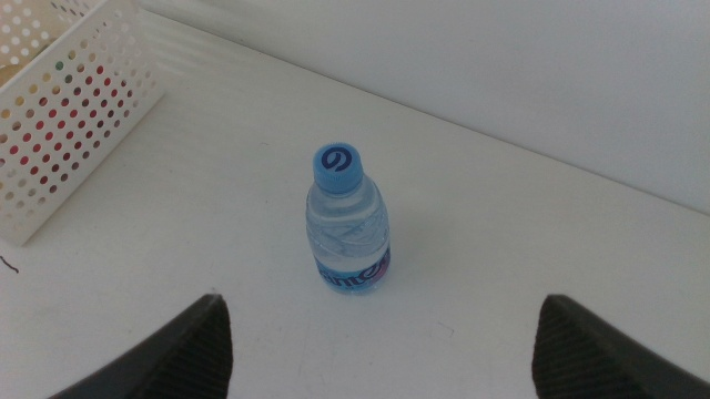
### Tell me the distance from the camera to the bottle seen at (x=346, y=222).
I'd say 34.3 centimeters.

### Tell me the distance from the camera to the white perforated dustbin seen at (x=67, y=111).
I'd say 46.6 centimeters.

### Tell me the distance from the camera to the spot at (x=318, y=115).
I'd say 55.5 centimeters.

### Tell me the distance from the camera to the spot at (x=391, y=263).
I'd say 45.6 centimeters.

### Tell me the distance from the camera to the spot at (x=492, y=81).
I'd say 48.1 centimeters.

